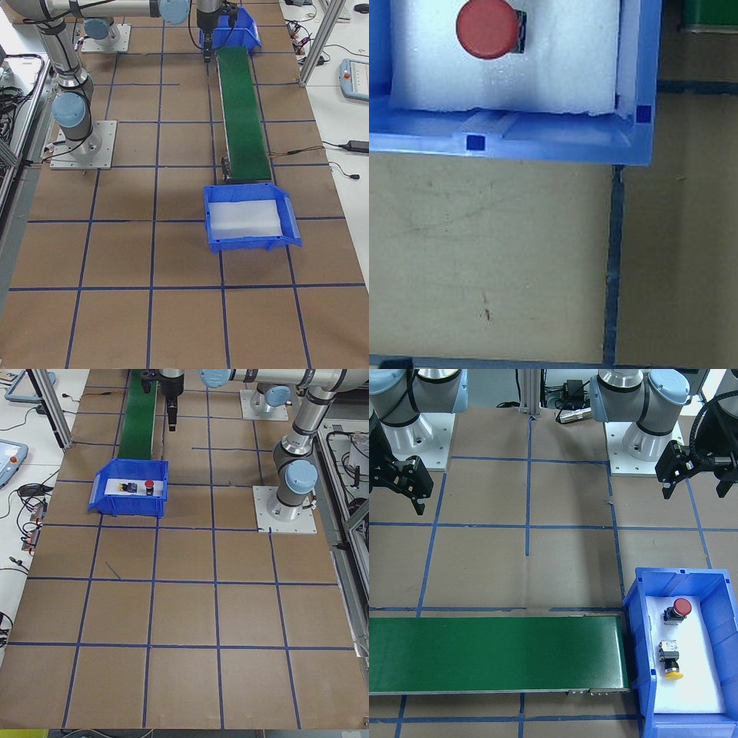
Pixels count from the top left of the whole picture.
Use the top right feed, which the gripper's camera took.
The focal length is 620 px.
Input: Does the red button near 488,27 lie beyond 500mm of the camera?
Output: No
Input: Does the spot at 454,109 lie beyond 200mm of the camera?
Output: Yes
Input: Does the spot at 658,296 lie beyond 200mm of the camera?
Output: Yes
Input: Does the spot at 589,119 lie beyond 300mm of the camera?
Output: Yes
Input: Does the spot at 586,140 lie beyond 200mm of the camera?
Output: Yes
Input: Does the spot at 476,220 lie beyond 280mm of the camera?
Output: Yes
